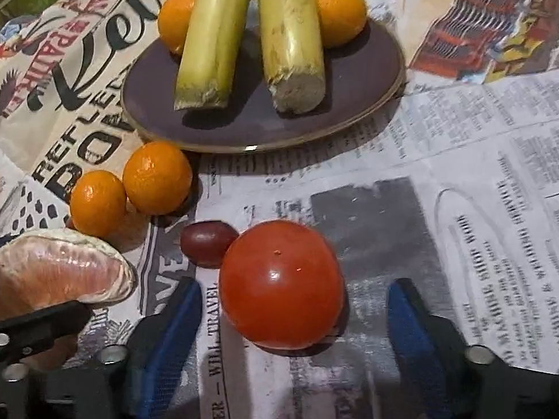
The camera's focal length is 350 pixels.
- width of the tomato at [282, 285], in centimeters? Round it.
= 5
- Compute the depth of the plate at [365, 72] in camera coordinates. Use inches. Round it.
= 8
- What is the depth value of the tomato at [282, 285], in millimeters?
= 114
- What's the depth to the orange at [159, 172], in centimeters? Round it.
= 16
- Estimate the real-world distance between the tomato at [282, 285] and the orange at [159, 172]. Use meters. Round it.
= 0.09
